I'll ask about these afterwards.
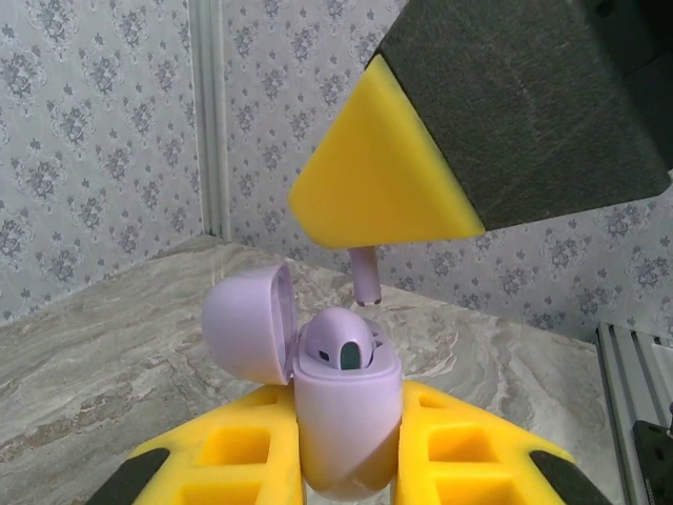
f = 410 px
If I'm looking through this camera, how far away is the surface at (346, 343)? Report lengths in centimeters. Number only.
7.2
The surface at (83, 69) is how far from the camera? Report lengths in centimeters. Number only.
56.8
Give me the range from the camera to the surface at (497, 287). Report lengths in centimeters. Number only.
69.3
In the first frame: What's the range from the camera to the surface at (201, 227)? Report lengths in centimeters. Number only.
88.1
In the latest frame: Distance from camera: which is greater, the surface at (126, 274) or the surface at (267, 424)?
surface at (126, 274)
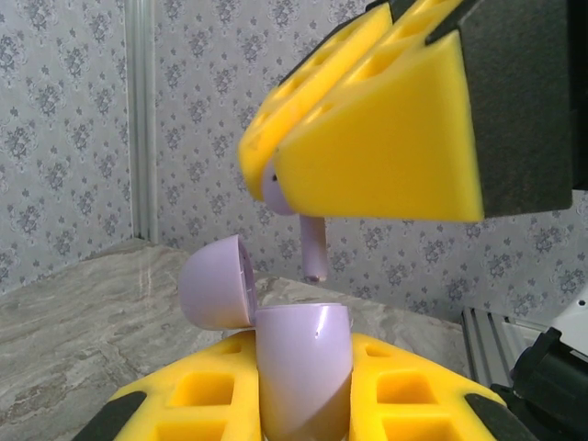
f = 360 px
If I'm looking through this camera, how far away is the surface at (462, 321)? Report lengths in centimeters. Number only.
67.5
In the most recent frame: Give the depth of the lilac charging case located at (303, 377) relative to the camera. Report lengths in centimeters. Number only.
6.4
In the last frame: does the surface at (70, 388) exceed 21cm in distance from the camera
yep
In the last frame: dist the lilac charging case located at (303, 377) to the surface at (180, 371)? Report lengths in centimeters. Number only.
2.3
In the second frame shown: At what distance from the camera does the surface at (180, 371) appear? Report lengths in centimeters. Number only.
6.6
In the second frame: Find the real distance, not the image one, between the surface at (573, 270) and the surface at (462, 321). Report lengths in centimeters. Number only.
20.8
